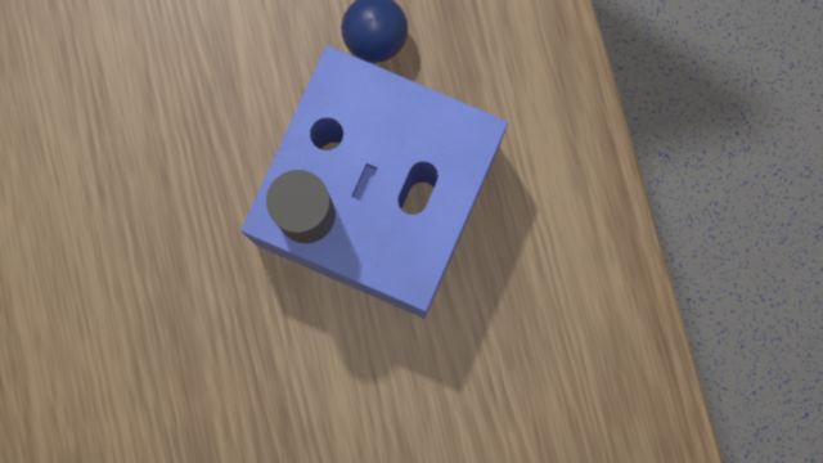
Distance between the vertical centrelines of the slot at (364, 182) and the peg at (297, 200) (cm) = 3.6
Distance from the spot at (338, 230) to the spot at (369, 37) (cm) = 12.0
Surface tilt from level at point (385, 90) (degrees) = 0
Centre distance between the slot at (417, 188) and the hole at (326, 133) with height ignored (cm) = 5.8
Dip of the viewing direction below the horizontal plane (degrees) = 82
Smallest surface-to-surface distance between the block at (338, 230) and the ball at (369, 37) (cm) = 1.1
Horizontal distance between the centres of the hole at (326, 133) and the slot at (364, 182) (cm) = 3.4
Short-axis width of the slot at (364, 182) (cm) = 0.7
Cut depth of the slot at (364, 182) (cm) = 0.8
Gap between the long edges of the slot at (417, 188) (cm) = 1.6
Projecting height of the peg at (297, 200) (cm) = 4.5
